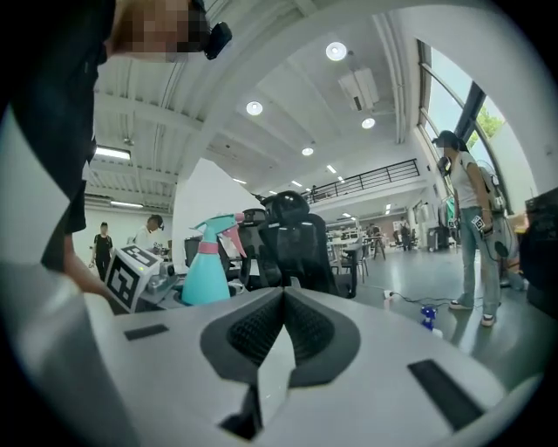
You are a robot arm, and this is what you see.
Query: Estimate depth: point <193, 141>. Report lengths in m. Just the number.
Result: 1.70
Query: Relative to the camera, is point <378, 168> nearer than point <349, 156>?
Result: Yes.
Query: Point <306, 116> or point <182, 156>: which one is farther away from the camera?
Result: point <306, 116>
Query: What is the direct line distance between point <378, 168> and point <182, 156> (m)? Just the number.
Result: 6.35
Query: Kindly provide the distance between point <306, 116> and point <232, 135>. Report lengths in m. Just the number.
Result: 2.73
